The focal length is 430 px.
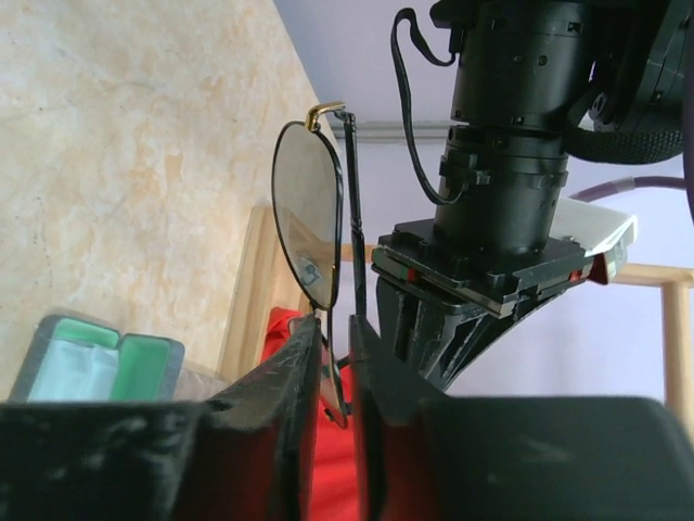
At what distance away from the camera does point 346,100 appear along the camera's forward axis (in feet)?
2.83

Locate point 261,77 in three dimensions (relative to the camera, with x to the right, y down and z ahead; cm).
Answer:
(-12.0, -26.2, 59.5)

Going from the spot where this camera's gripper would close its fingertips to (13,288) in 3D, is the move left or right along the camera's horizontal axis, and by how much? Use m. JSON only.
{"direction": "left", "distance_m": 0.230}

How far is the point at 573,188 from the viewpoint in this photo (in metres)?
0.77

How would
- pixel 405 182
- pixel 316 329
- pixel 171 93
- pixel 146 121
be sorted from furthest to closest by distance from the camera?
pixel 405 182
pixel 171 93
pixel 146 121
pixel 316 329

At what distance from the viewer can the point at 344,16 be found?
0.67 metres

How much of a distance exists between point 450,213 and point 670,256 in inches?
28.33

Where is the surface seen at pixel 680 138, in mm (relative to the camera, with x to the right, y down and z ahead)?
(133, -50, 168)

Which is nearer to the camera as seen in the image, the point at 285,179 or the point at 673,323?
the point at 285,179

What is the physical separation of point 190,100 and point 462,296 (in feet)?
1.31

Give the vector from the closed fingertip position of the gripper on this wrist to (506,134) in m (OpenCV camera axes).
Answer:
(0.071, -0.075, 0.029)

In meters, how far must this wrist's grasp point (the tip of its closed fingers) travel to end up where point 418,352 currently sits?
0.07

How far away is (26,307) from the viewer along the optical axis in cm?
30.4

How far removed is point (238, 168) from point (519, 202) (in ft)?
1.45

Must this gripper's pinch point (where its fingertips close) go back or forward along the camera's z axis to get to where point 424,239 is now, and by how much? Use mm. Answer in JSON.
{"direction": "forward", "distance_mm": 59}

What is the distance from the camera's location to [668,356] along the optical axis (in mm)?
508

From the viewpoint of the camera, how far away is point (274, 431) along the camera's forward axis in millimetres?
67

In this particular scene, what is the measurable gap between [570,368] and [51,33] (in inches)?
31.28

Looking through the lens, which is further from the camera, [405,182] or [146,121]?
[405,182]

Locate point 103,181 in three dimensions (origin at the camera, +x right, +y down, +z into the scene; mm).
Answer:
(-207, -70, 359)

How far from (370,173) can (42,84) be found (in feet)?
2.24

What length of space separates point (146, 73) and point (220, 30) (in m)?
0.15

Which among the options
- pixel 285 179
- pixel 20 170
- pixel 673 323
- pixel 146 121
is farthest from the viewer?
pixel 673 323

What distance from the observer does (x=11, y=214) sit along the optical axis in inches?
11.36

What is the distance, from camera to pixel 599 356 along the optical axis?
70.4 cm

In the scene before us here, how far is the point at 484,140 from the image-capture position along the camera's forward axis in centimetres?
18.3

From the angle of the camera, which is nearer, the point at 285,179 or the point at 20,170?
the point at 285,179
